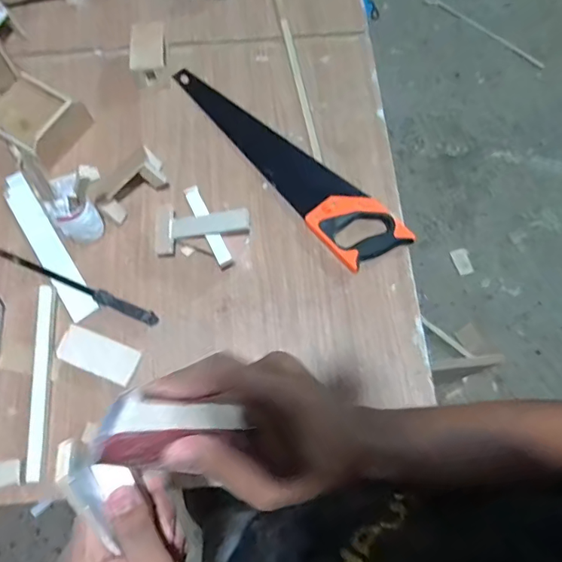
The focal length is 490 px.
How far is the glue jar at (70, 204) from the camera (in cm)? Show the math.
Edge pixels: (84, 165), (84, 243)
Physical size: about 12.1 cm
Size in pixels = 243 - 165 = 78 px
Distance = focal length * physical size / size in pixels = 490 * 12.1 / 78 = 76.0 cm
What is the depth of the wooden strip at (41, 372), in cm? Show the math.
Edge pixels: (48, 284), (33, 483)
Physical size: about 29.6 cm
Size in pixels = sqrt((48 - 33)^2 + (483 - 284)^2) = 200 px
Distance = focal length * physical size / size in pixels = 490 * 29.6 / 200 = 72.5 cm
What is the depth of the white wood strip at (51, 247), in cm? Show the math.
Edge pixels: (7, 176), (87, 316)
Physical size: about 26.4 cm
Size in pixels = sqrt((87 - 7)^2 + (316 - 176)^2) = 161 px
Distance = focal length * physical size / size in pixels = 490 * 26.4 / 161 = 80.3 cm
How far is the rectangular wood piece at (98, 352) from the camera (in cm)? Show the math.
Edge pixels: (61, 338), (135, 370)
Physical size: about 12.2 cm
Size in pixels = sqrt((135 - 61)^2 + (370 - 338)^2) = 81 px
Distance = focal length * physical size / size in pixels = 490 * 12.2 / 81 = 73.8 cm
